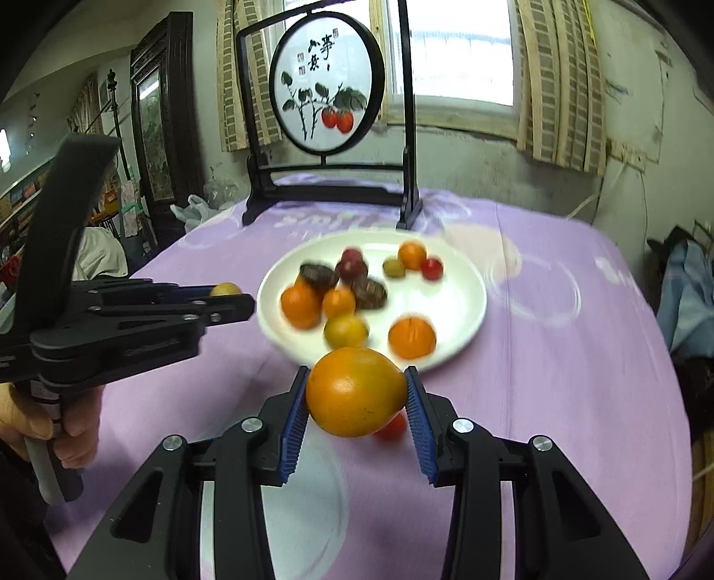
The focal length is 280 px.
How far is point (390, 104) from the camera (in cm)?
85.9
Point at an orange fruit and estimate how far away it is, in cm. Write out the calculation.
Position in the image: (413, 337)
Opposite edges: (389, 345), (433, 330)
Size in the image = sqrt((433 - 389)^2 + (345 - 330)^2) = 46 px
True size: about 4.1 cm
Distance = focal length * true size / size in the image = 280 * 4.1 / 46 = 25.0 cm
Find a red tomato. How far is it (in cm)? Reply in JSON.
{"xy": [432, 268], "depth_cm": 32.5}
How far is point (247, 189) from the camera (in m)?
1.315
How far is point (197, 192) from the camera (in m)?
1.324
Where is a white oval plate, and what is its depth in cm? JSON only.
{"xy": [454, 300], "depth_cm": 30.4}
